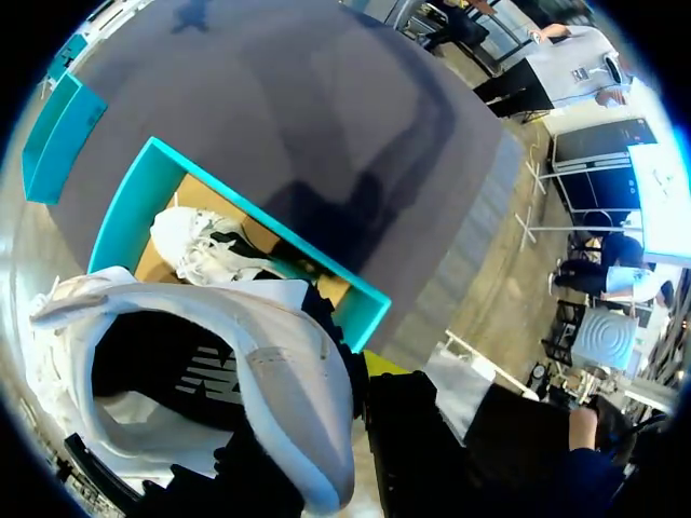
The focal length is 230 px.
### From this vantage point, how far off is point (x=310, y=272), in centimeters? Reply in plain English.
37.2 centimeters or so.

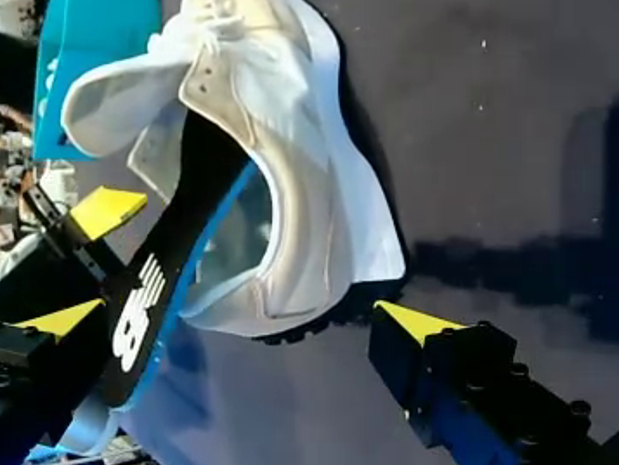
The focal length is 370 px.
### From this vantage point, how far off is point (x=382, y=2), in centimeters? Reply in plain English.
19.7 centimeters or so.

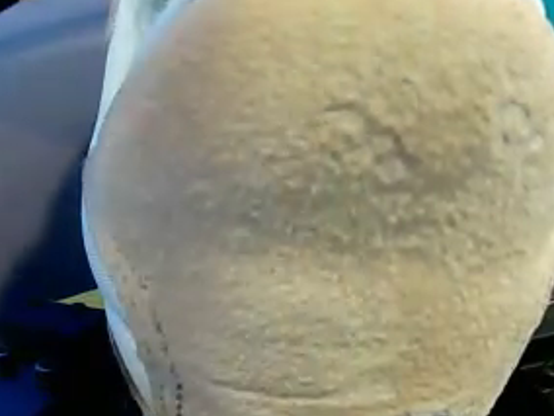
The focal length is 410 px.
### From this vantage point, how far off is point (x=10, y=28), in centimeters? Reply in plain English.
42.0 centimeters or so.

